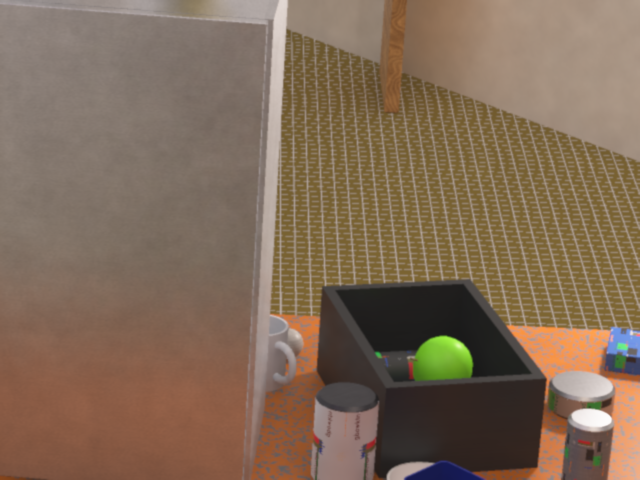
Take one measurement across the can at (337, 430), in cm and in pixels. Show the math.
Physical size ≈ 7.1 cm
Opposite edges: (314, 429), (375, 433)
Size in the image = √((375 - 314)² + (433 - 429)²) = 61 px
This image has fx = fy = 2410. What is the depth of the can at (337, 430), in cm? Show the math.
Depth = focal length × physical size / size in the image = 2410 × 7.1 / 61 = 280.5 cm
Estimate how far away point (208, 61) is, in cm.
260.7
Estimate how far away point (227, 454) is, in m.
2.784
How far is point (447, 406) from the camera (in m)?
2.854
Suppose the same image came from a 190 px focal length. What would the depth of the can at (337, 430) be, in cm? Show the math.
Depth = focal length × physical size / size in the image = 190 × 7.1 / 61 = 22.1 cm
